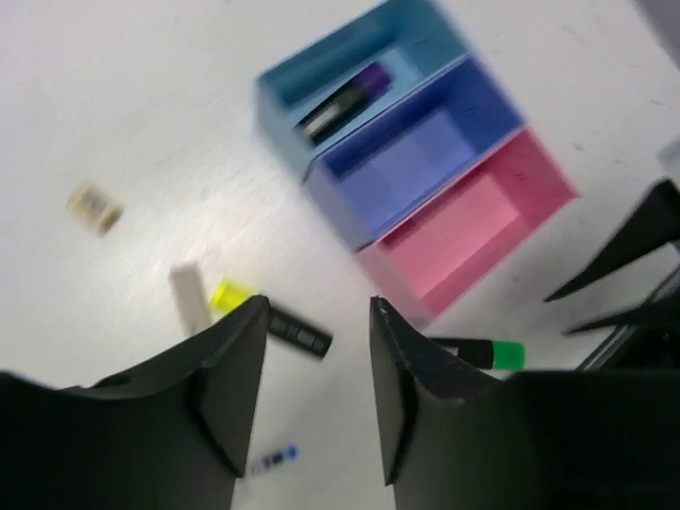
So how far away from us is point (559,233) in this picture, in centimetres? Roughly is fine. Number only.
42
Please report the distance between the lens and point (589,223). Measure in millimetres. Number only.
426
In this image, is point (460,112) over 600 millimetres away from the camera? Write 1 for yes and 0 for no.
0
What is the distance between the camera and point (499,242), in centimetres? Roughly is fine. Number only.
37
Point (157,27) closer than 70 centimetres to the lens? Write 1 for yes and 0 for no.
1
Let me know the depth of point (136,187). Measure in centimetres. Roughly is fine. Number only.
35
